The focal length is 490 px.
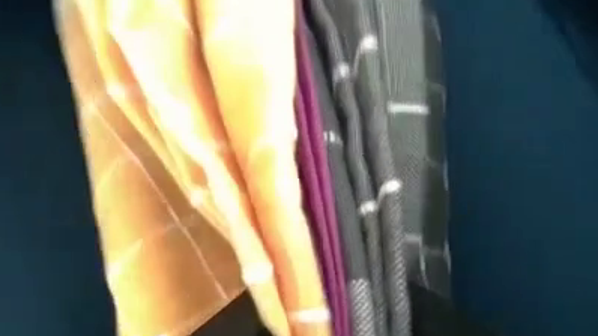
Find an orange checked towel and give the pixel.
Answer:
(188, 149)

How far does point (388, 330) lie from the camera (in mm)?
89

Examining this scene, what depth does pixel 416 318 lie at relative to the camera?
0.279 feet

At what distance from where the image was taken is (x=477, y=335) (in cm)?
7.1

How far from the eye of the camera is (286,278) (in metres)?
0.083

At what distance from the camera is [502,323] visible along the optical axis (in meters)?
0.214

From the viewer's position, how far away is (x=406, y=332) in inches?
3.43
